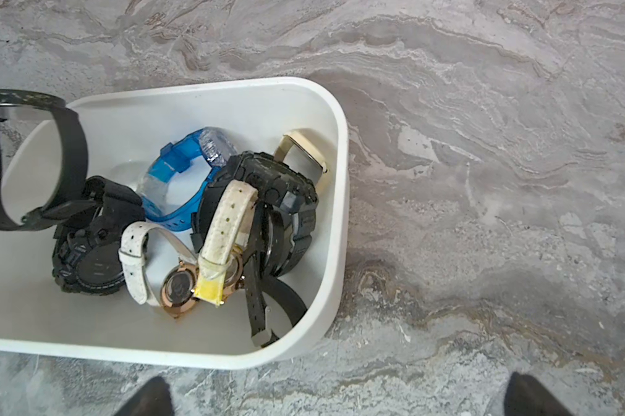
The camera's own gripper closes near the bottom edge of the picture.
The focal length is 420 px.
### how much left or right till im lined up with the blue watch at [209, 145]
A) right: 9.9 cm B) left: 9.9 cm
B)

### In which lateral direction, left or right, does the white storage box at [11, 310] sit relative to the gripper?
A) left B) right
A)

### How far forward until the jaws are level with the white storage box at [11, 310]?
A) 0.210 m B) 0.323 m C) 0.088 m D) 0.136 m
D)

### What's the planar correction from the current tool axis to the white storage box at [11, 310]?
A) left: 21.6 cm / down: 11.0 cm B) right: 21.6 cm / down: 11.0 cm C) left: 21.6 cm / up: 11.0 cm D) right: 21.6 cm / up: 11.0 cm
A)

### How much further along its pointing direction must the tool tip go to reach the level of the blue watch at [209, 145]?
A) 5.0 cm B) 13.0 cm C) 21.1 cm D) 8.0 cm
C)

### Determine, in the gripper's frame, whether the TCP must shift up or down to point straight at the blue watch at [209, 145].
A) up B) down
B)

